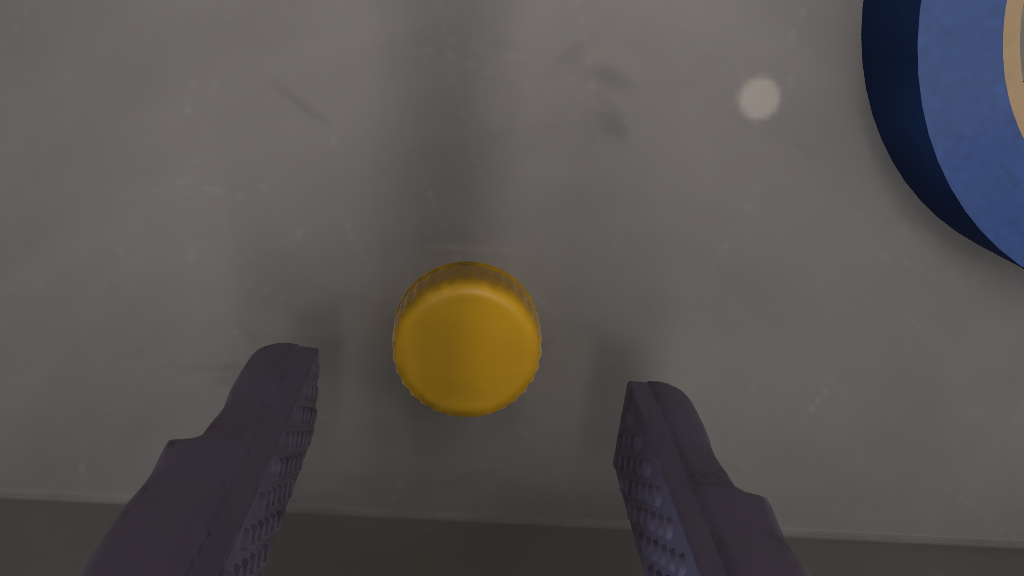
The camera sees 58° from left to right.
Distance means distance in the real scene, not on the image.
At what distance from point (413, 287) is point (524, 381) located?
31mm

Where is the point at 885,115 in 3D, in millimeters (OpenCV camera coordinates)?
(74, -34, 184)

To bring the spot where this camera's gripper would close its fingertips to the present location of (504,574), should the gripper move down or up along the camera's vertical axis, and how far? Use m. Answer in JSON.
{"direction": "down", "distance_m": 0.040}

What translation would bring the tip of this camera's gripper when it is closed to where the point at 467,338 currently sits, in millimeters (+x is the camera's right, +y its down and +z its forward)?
(-2, -11, 23)

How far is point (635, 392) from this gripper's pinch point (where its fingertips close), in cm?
3.0

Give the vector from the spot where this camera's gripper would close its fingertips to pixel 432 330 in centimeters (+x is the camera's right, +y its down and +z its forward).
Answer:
(-0.9, -1.3, 2.2)

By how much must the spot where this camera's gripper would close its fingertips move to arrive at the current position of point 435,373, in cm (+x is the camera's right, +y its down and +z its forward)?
(-0.8, -0.4, 2.5)

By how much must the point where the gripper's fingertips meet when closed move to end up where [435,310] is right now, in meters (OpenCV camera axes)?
(-0.008, -0.017, 0.020)

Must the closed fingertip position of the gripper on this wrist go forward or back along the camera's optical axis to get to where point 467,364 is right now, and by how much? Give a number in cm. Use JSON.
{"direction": "forward", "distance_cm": 2.4}

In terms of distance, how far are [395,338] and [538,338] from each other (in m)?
0.029

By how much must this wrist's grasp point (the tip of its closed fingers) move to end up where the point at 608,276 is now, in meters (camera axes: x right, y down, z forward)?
(0.028, -0.024, 0.033)

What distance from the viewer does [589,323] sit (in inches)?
7.99

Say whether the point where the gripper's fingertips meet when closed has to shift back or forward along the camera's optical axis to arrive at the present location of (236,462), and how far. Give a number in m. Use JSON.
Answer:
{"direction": "back", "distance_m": 0.046}

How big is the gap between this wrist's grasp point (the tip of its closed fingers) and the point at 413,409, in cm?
4.4

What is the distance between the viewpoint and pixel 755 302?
0.203m

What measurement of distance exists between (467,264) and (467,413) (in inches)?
1.23

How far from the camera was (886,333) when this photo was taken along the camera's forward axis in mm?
206

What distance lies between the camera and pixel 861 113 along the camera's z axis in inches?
7.51

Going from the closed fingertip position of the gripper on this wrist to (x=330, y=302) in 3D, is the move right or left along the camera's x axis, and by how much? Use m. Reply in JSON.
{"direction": "left", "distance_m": 0.031}

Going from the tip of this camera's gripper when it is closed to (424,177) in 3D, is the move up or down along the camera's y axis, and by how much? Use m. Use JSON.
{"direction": "up", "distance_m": 0.044}
